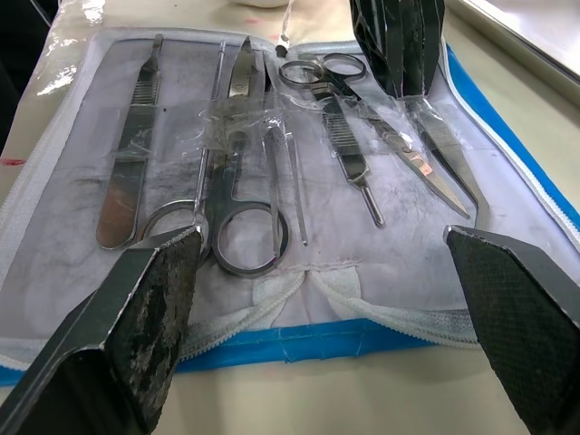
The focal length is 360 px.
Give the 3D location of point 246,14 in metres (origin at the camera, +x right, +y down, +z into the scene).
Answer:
(-0.028, -0.133, 0.238)

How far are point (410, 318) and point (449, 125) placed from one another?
0.095 metres

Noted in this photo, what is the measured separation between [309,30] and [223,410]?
8.32 inches

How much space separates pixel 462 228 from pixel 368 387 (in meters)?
0.047

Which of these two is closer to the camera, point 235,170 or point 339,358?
point 339,358

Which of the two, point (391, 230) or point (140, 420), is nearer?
point (140, 420)

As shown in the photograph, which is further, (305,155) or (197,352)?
(305,155)

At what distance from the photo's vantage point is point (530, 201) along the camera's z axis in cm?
12.1

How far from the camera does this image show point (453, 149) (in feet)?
0.457

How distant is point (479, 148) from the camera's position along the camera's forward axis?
141mm

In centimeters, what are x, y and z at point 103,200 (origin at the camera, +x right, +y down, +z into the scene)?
(-6.0, -0.4, 11.5)

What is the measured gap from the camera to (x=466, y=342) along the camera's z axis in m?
0.094

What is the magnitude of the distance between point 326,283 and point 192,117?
87 millimetres

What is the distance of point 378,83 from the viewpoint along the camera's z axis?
0.165m

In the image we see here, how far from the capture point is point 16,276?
0.095 m

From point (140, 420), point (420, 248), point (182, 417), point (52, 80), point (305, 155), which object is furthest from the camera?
point (52, 80)

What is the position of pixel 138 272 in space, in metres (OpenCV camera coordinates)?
(-0.028, 0.011, 0.066)

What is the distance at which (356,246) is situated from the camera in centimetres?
10.9

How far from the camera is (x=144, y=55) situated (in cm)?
17.4

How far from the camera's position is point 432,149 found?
0.139 m

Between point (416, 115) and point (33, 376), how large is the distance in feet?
0.505

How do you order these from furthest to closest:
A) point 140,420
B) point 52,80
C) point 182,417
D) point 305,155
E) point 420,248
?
1. point 52,80
2. point 305,155
3. point 420,248
4. point 182,417
5. point 140,420

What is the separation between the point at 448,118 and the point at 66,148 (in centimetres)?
15.4
